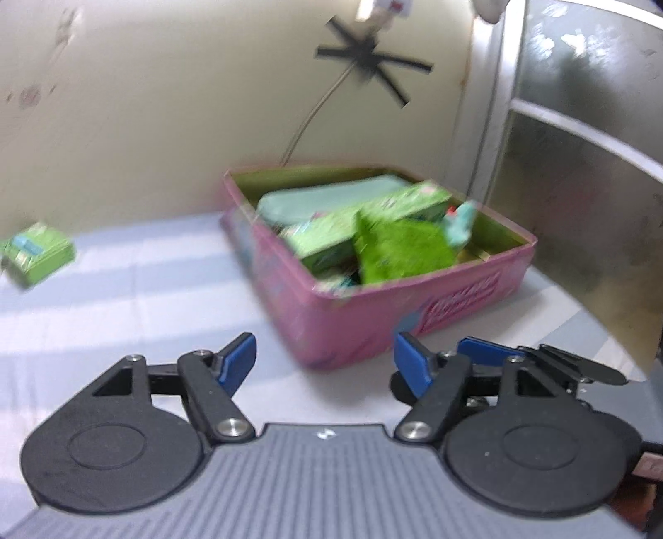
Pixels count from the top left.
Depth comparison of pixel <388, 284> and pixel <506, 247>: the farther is pixel <506, 247>.
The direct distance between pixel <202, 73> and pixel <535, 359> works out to 0.460 m.
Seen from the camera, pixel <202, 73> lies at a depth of 0.320 m.
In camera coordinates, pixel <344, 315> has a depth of 0.195 m.
